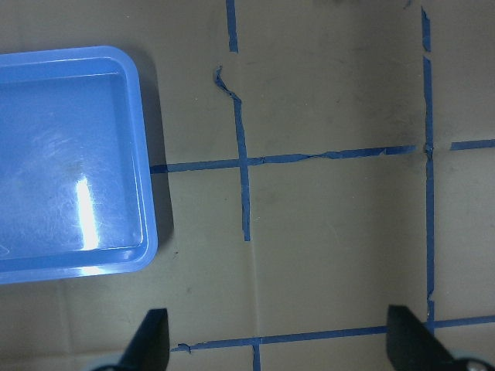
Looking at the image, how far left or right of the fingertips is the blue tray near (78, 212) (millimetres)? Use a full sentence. Compared with the fingertips, the blue tray sits off to the side by 227 millimeters left.
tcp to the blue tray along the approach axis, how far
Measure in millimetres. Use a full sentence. The remaining forward travel before the fingers are even with the blue tray is 286 millimeters.
